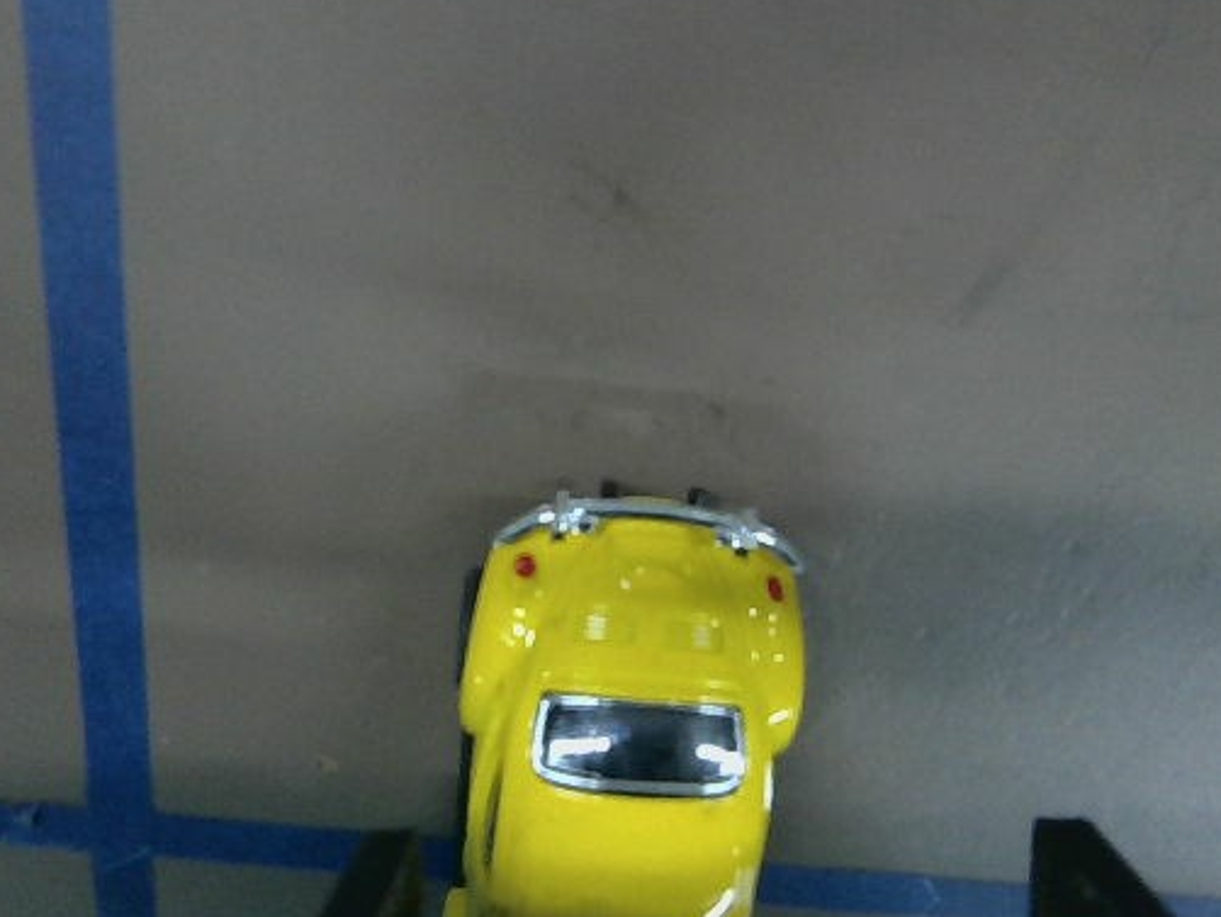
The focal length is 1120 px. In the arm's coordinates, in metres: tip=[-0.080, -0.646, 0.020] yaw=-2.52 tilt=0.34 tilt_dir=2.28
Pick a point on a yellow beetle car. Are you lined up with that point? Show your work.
Yellow beetle car: pixel (636, 648)
Spot straight below the gripper: (723, 867)
Offset right in the picture ≈ -0.012 m
Offset up in the picture ≈ 0.040 m
Picture right, in the arm's axes = (cos(yaw), sin(yaw)) = (cos(-2.52), sin(-2.52)) = (-0.813, -0.582)
Picture up, in the arm's axes = (-sin(yaw), cos(yaw)) = (0.582, -0.813)
Move = offset right × picture right + offset up × picture up = -0.012 × (-0.813, -0.582) + 0.040 × (0.582, -0.813) = (0.033, -0.026) m
Goal = tip + move = (-0.080, -0.646) + (0.033, -0.026) = (-0.047, -0.672) m
Length of the move = √(0.033² + (-0.026)²) = 0.042 m
Lined up (within 0.02 m)? 0.042 ≥ 0.02, so no
